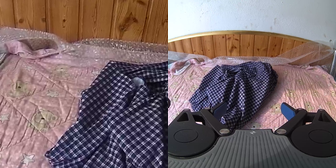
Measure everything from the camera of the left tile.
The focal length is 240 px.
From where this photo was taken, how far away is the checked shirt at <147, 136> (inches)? 14.0 inches or so.
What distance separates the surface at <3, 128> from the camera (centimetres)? Roughly 46.7 centimetres from the viewpoint.
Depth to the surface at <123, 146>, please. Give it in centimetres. About 35.2 centimetres from the camera.
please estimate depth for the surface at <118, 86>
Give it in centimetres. Roughly 45.9 centimetres from the viewpoint.
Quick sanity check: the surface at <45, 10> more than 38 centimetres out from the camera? Yes
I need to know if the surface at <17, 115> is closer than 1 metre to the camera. Yes
